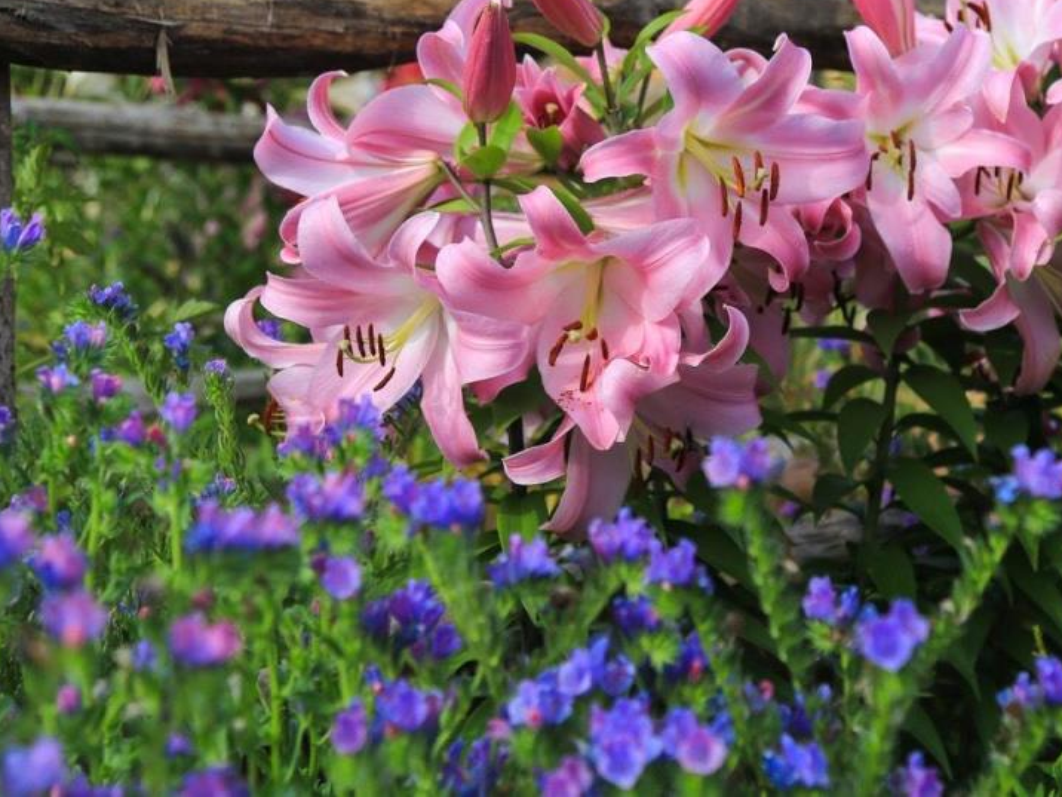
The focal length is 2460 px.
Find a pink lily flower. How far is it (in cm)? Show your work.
Position in the image: (591, 307)
Endpoints: (451, 245), (677, 348)
Size in pixels = sqrt((677 - 451)^2 + (348 - 245)^2) = 248 px
Physical size ≈ 15.4 cm
Depth = focal length * physical size / size in pixels = 2460 * 15.4 / 248 = 152.8 cm
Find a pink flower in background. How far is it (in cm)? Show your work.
Position in the image: (734, 152)
Endpoints: (611, 138), (850, 189)
Size in pixels = sqrt((850 - 611)^2 + (189 - 138)^2) = 244 px
Physical size ≈ 15.6 cm
Depth = focal length * physical size / size in pixels = 2460 * 15.6 / 244 = 157.3 cm
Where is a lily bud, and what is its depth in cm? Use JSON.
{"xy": [488, 66], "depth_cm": 155.3}
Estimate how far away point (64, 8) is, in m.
1.85
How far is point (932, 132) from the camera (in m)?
1.69
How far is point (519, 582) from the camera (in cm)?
122.0
